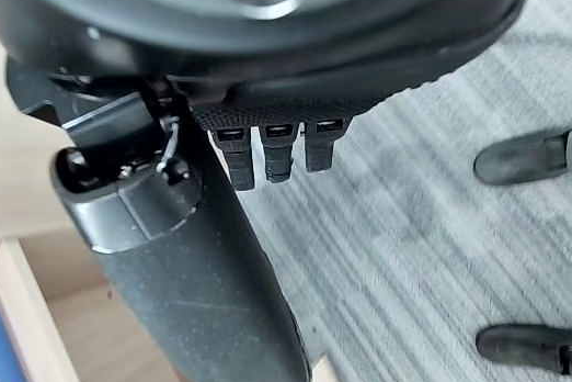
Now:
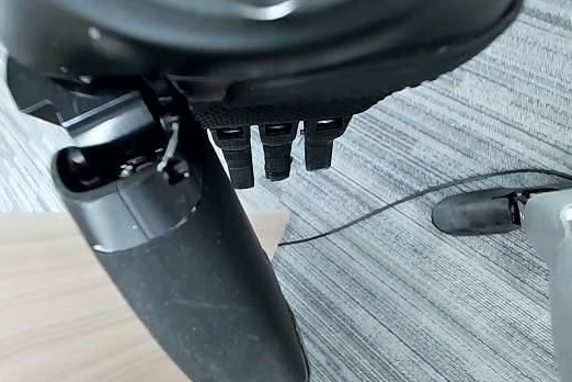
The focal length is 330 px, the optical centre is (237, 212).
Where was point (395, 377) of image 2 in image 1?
[365, 223]
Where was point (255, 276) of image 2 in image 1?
on the gripper
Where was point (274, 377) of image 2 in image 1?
on the gripper
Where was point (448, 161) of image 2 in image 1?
hidden
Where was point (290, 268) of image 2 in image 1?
hidden
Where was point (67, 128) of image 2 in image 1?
on the gripper
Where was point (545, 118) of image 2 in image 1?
out of view
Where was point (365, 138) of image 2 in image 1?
out of view
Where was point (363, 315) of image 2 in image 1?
[353, 163]
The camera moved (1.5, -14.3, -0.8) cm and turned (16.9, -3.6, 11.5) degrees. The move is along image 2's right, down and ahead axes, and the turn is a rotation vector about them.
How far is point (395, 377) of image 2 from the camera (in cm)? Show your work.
In image 1: (365, 223)
Lens distortion: small
With the camera's turn undone = (365, 223) rotated by (-16.9, 3.6, -11.5) degrees = (406, 295)
Disparity in y = 295 − 377 = -82 px
Pixels from centre = 295 − 212 = 83 px
Depth = (focal length × move down − pixels from centre × move ahead) / disparity = (330 × (-14.3) − 83 × (-0.8)) / (-82) = (-4719 − (-66.4)) / (-82) = -4652.6 / (-82) = 56.7 cm
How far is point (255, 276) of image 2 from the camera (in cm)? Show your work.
In image 1: it moves with the camera, so can't triangulate
Depth by eye ≈ 6.5 cm
